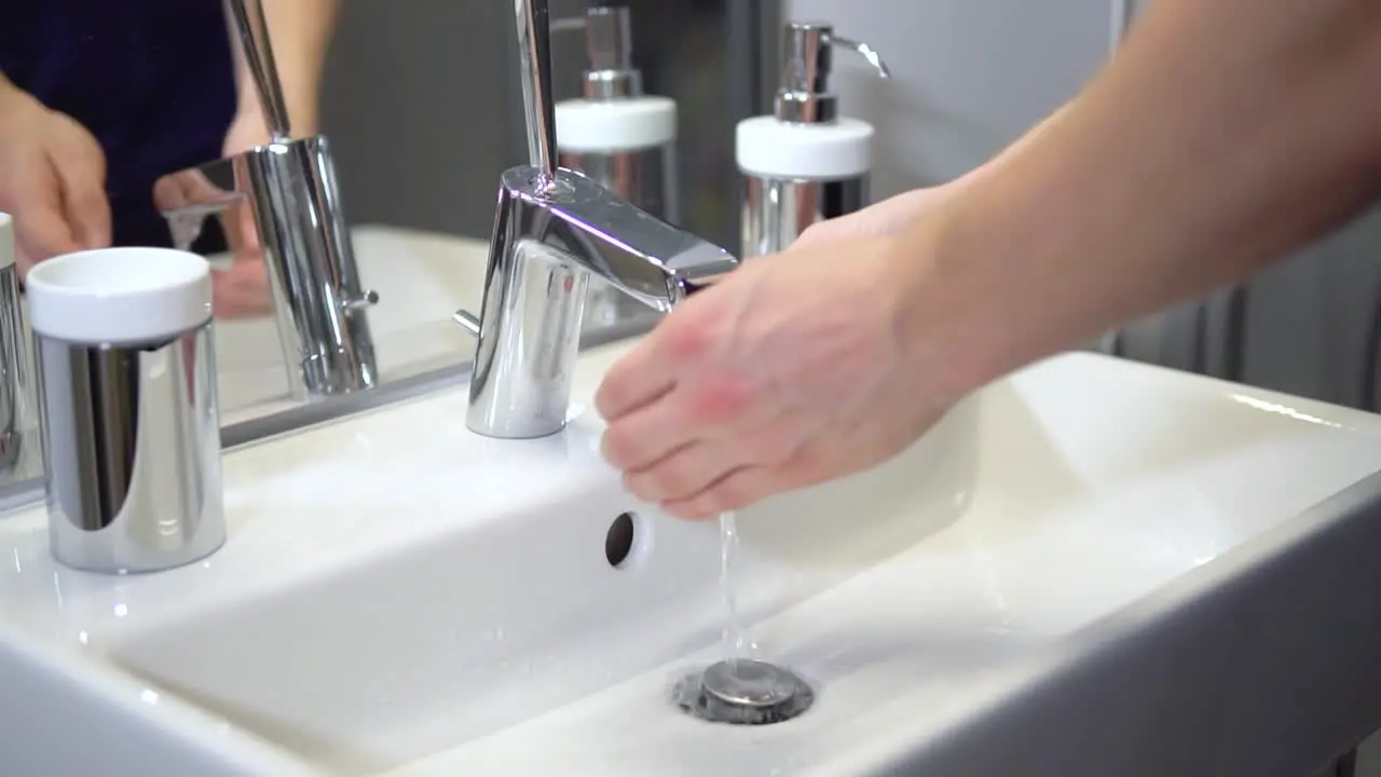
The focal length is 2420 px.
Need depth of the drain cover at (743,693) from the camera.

approx. 1077 mm

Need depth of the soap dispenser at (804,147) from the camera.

approx. 1305 mm

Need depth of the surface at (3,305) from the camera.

approx. 1045 mm

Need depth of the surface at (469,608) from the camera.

approx. 1059 mm

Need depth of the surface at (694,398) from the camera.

approx. 950 mm

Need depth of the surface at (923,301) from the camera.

approx. 903 mm

